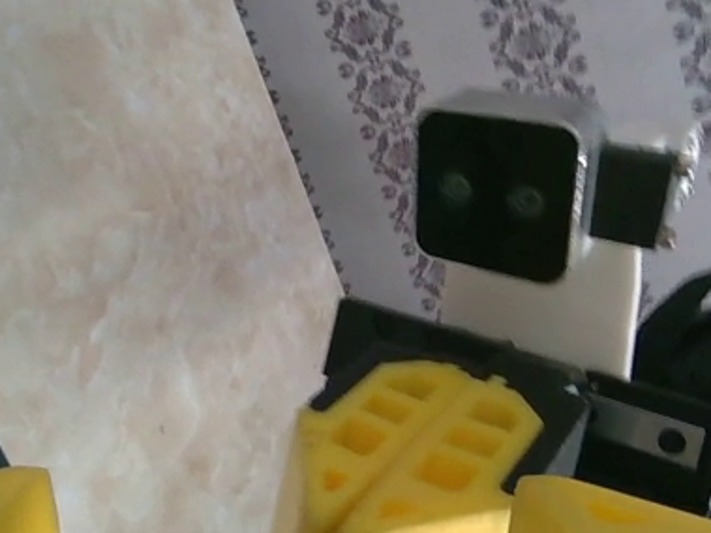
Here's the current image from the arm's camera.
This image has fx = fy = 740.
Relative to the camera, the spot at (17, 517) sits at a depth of 7.9 cm.
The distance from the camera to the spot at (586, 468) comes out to 19.5 cm.
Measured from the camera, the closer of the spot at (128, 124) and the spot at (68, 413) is the spot at (68, 413).
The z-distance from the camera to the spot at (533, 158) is 17.7 cm.
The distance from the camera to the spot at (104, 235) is 39.2 cm.
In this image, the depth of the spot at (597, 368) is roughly 20.0 cm.
